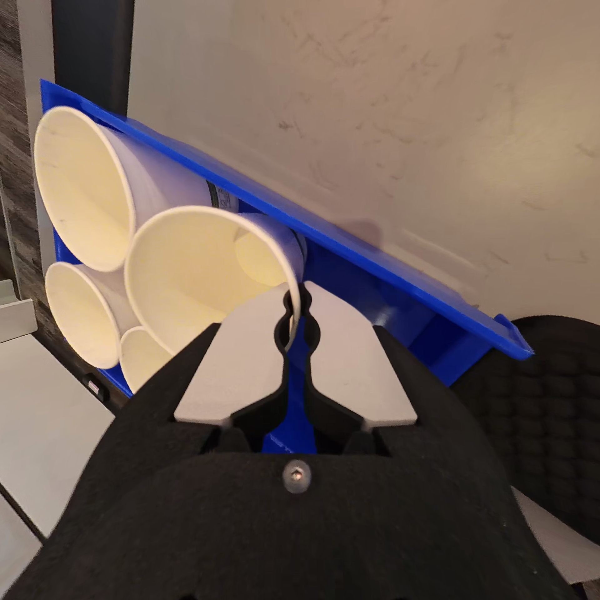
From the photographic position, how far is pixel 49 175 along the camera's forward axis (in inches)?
6.24

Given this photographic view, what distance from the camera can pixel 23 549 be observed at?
1.562 metres

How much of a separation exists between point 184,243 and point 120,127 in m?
0.069

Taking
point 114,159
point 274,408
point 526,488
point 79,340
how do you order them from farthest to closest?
1. point 79,340
2. point 526,488
3. point 114,159
4. point 274,408

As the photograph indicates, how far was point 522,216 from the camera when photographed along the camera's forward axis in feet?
0.502

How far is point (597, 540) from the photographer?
175mm

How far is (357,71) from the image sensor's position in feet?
0.540

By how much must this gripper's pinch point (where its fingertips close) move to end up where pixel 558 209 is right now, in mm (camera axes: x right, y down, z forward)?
(150, -44, 1)

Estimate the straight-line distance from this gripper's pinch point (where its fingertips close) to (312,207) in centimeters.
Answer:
9.2

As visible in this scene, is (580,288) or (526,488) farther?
(526,488)

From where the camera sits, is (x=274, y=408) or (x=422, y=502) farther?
(x=274, y=408)

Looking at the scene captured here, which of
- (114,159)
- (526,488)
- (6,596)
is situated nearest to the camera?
(6,596)

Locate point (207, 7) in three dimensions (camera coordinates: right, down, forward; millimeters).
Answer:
(-71, -222, 191)

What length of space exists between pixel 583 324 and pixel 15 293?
3817 millimetres

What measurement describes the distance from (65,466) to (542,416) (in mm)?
2842

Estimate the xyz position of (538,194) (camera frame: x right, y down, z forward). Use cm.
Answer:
(13.9, -6.2, 14.7)

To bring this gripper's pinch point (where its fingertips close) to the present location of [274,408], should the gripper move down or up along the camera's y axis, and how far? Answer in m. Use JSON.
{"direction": "down", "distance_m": 0.038}

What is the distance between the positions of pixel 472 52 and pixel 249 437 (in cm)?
21.9

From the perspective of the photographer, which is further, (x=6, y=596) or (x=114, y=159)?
(x=114, y=159)

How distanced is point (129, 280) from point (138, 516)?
110mm

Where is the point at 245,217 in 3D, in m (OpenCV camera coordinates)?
(-0.023, -0.035, 0.107)

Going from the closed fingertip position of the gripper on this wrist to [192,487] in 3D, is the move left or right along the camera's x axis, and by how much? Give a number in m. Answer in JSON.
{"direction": "left", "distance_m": 0.020}

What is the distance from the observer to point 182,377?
0.242ft

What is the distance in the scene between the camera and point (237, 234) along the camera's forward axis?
0.140 metres

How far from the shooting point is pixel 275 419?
2.88 inches

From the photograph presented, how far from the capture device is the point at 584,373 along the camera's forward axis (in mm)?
149

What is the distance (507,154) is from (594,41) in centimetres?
5.2
